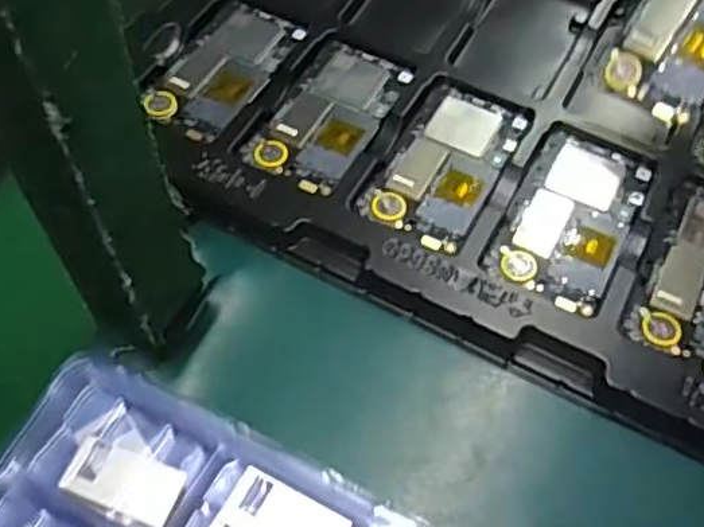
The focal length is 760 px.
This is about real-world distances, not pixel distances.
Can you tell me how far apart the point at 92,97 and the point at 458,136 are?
0.915 feet

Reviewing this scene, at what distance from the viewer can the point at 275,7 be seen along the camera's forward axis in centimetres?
54.8

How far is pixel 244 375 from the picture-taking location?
16.09 inches

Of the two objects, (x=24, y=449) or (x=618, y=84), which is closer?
(x=24, y=449)

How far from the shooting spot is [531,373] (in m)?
0.41

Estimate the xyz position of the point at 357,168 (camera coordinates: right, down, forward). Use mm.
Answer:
(3, -59, 468)

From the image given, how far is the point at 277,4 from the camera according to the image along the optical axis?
549mm

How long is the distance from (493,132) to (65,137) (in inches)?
12.01

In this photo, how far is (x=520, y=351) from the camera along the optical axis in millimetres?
418

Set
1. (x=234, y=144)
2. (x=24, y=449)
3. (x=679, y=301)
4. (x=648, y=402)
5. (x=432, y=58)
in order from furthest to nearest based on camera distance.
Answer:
(x=432, y=58) → (x=234, y=144) → (x=679, y=301) → (x=648, y=402) → (x=24, y=449)

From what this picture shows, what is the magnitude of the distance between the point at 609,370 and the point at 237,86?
29.2 centimetres

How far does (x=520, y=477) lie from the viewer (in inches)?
15.37

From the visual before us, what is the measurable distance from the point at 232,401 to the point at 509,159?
0.23 metres

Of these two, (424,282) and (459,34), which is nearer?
(424,282)

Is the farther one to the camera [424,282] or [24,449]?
[424,282]

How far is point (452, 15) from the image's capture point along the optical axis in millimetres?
547

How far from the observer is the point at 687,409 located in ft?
1.27

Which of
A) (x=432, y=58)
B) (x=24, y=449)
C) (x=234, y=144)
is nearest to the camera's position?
(x=24, y=449)

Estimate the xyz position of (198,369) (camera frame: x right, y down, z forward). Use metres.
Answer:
(-0.082, 0.056, 0.402)

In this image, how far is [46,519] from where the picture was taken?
275mm

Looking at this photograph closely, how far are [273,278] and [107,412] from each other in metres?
0.16

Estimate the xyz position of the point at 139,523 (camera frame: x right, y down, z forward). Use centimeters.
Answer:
(-7.8, 9.5, 27.5)

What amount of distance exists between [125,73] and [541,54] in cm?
36.2
